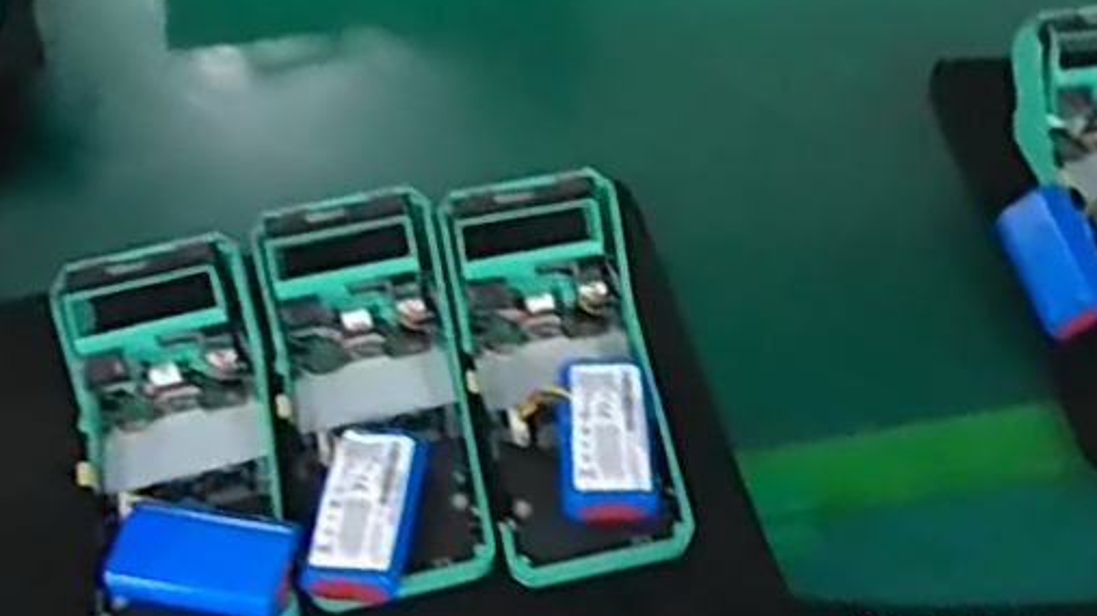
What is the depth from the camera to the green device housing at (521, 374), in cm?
49.2
